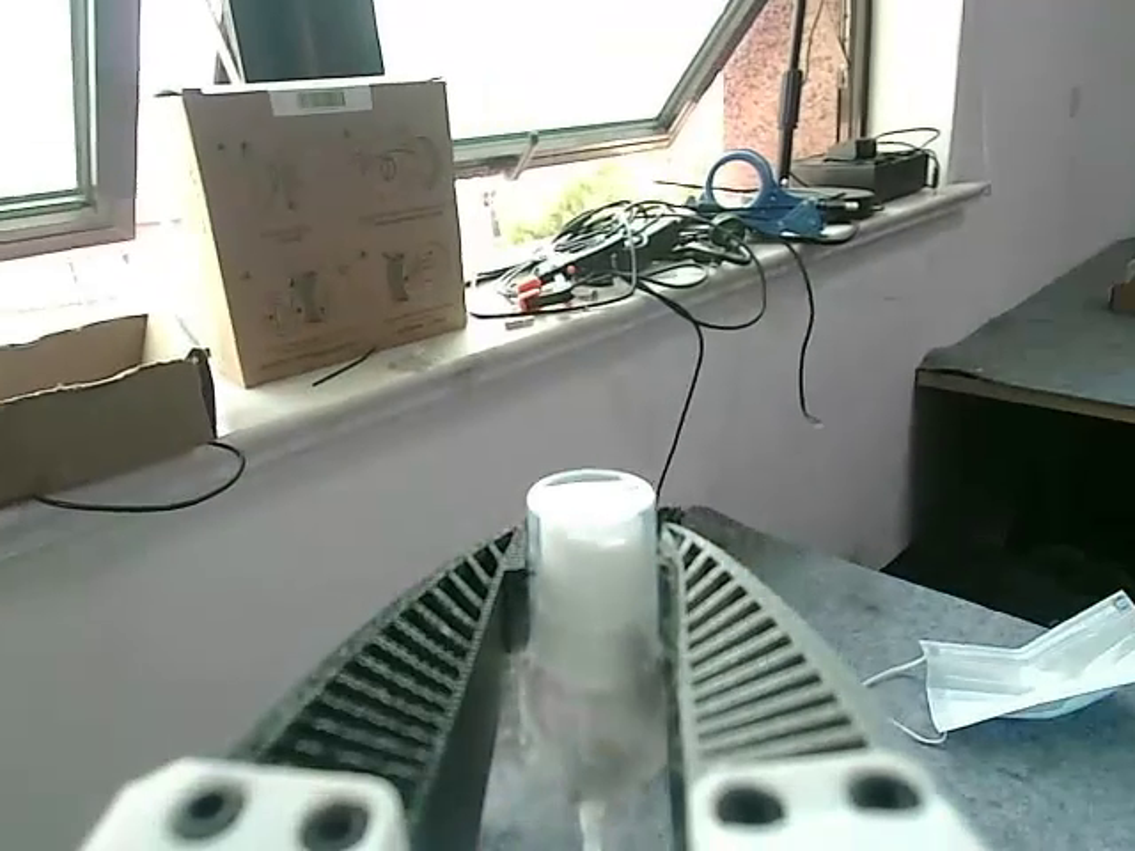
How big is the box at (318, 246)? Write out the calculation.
Real size ≈ 18.4 cm
Opposite edges: (306, 82), (328, 365)
Size in pixels = √((328 - 306)² + (365 - 82)²) = 284 px
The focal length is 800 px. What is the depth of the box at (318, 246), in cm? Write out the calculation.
Distance = focal length × real size / size in pixels = 800 × 18.4 / 284 = 51.8 cm
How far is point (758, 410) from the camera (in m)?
0.90
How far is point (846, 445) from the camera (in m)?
1.08
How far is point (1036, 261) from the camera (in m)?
1.44
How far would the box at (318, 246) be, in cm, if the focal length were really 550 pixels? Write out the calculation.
Distance = focal length × real size / size in pixels = 550 × 18.4 / 284 = 35.6 cm
